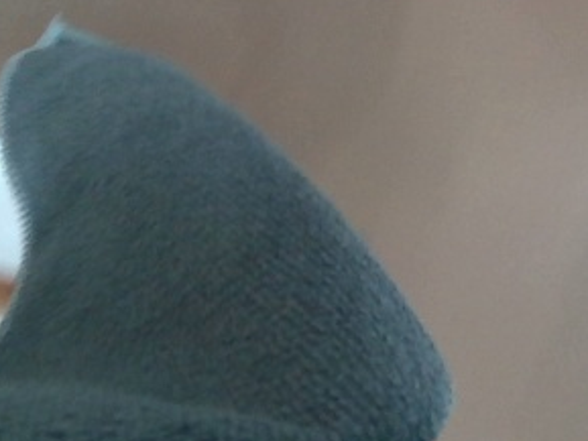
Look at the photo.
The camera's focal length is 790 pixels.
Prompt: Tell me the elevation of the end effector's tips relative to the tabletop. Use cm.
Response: Around 21.0 cm

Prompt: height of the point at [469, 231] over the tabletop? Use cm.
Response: Around 0.0 cm

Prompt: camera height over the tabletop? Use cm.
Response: Around 34.5 cm

